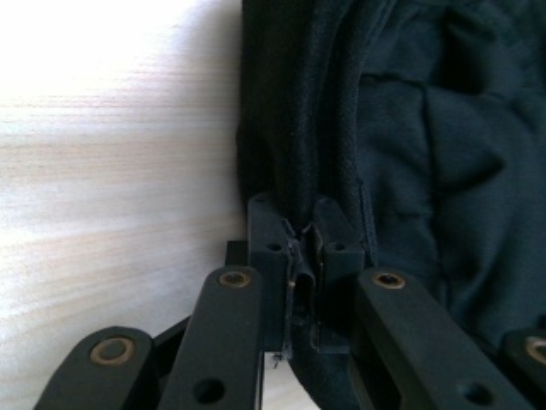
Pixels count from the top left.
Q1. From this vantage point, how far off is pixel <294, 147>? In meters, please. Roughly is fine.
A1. 0.10

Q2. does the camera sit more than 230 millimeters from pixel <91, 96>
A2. No.

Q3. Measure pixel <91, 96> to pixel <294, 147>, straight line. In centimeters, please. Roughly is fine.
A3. 7

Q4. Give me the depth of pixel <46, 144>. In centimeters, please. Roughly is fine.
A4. 11

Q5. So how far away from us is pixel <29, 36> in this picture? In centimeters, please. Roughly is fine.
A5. 11

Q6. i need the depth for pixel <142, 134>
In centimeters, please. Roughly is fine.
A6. 12

